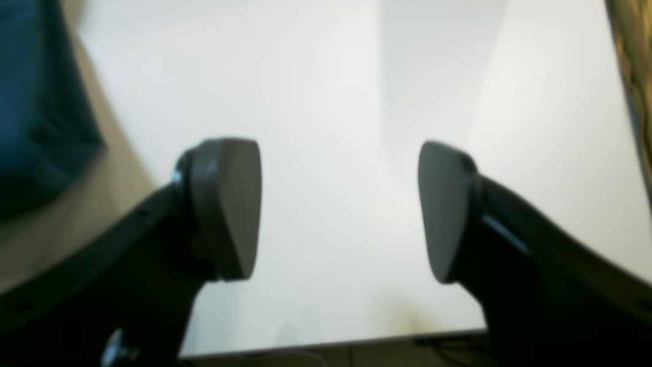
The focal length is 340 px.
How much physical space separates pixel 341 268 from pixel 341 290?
0.044 ft

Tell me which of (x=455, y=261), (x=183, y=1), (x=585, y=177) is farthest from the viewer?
(x=585, y=177)

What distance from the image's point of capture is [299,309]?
8.16 inches

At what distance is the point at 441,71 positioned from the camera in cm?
25.9

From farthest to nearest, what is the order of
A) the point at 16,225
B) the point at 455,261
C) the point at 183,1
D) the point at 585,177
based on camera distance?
the point at 585,177
the point at 183,1
the point at 16,225
the point at 455,261

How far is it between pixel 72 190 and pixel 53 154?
0.022 metres

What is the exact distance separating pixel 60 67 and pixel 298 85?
13.9 cm

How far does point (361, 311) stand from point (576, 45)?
301 mm

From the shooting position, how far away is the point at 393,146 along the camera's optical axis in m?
0.239

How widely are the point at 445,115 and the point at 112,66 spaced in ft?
0.737

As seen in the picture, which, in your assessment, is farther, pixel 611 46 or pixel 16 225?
pixel 611 46

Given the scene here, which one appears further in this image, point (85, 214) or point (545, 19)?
point (545, 19)

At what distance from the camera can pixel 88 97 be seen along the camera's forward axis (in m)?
0.203

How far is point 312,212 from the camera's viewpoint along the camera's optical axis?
0.220 metres

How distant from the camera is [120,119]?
204 mm

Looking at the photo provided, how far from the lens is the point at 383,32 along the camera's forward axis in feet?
0.833

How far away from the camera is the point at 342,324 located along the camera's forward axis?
21.1 centimetres

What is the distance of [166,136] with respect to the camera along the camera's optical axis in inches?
8.18

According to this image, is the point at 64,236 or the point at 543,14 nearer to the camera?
the point at 64,236

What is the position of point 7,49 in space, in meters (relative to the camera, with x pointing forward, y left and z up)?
(0.195, 0.179, 0.075)

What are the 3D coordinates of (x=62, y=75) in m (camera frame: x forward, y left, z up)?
(0.200, 0.152, 0.063)

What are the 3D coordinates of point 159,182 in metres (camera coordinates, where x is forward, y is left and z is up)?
(0.203, 0.098, 0.001)

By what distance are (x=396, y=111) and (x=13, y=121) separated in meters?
0.228
